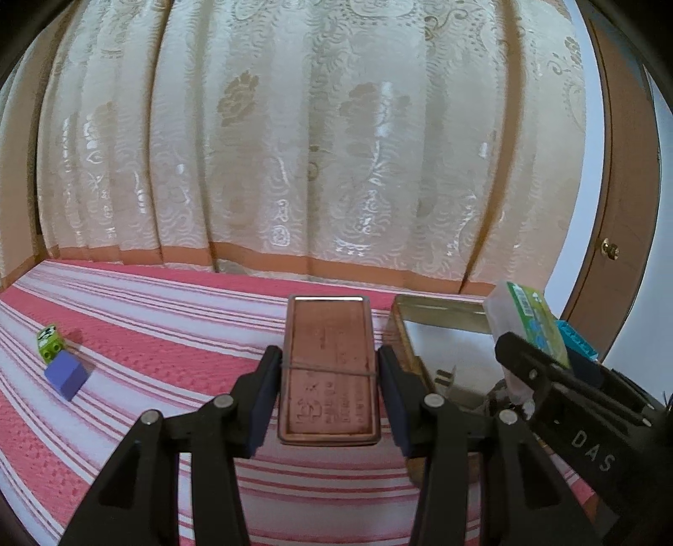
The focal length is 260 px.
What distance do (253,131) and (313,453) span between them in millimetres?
359

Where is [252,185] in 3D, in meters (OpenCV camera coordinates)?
(-0.105, -0.141, 0.323)

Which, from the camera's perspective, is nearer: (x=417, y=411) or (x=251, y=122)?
(x=417, y=411)

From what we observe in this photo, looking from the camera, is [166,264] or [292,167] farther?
[166,264]

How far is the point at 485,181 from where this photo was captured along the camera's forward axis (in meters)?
0.314

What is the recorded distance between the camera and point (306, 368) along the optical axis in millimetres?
107

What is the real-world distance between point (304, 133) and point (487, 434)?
0.344 m

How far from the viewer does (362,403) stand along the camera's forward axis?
97mm

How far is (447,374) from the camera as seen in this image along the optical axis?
0.218m

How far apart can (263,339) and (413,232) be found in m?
0.268

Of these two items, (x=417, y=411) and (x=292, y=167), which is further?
(x=292, y=167)

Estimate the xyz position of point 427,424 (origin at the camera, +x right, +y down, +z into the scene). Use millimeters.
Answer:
(31, 43, 69)

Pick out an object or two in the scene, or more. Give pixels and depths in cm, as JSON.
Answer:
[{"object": "copper-coloured case", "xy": [328, 369], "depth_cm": 10.8}]

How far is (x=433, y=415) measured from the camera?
69 mm

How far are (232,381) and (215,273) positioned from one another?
0.714 feet

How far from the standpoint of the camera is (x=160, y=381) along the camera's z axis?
0.597 feet

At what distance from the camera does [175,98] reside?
8.93 inches

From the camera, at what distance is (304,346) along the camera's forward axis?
0.115 m
